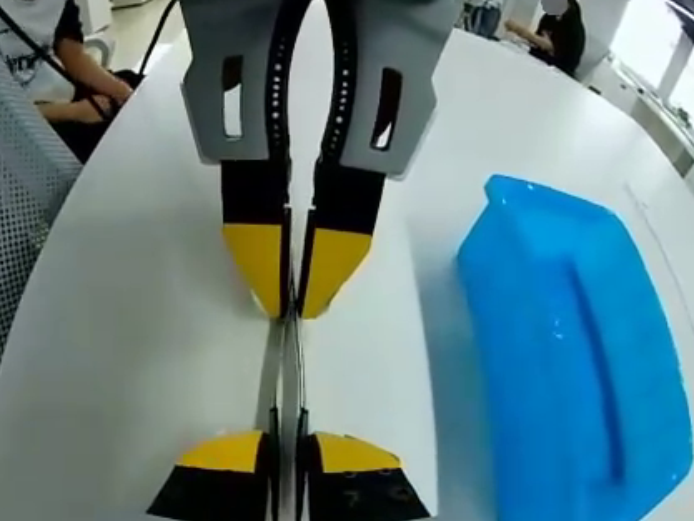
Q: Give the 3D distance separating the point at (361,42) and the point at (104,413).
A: 6.3 in
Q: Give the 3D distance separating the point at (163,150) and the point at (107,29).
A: 137.4 in
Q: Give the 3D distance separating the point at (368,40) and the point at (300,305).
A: 4.0 in
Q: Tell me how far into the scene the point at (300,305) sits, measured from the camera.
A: 5.6 in
